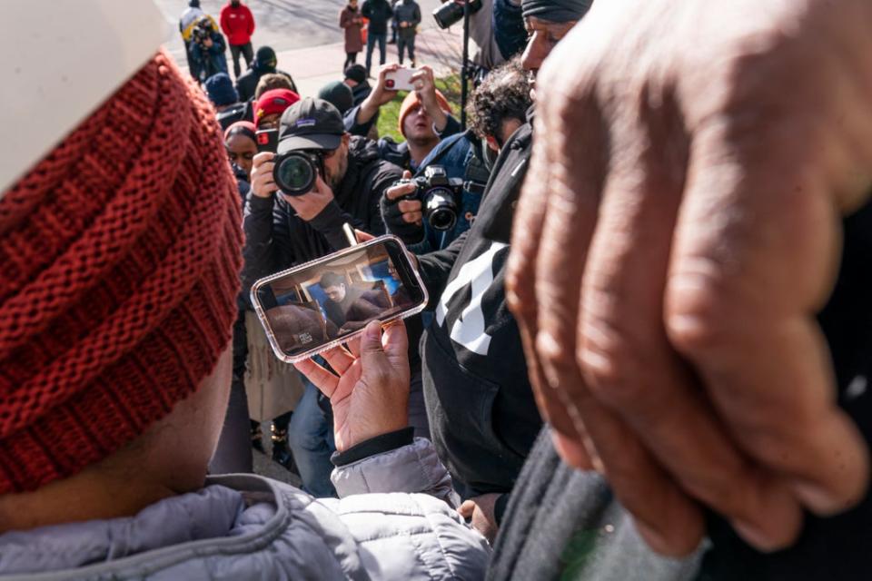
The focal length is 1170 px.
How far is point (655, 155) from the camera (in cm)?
145.4
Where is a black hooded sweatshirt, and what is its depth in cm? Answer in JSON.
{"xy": [479, 344], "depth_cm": 233.0}
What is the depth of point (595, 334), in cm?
146.5
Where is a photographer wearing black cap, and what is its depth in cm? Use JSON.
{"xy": [311, 228], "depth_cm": 337.8}
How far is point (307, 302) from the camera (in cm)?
266.8
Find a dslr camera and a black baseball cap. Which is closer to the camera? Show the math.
Dslr camera: at (437, 196), depth ≈ 308.8 cm
Black baseball cap: at (310, 126), depth ≈ 346.3 cm
Depths: 308.8 < 346.3
Answer: dslr camera
